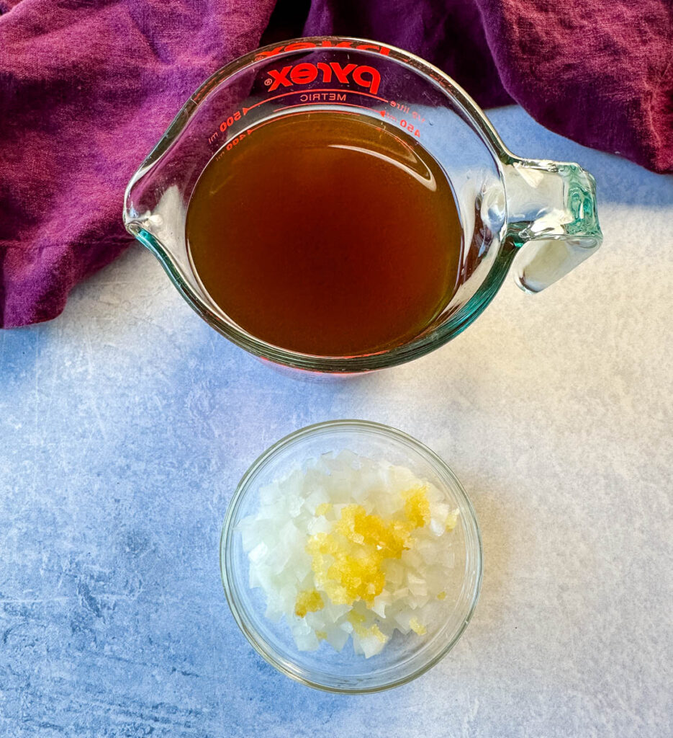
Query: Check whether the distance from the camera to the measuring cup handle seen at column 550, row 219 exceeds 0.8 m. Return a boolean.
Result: False
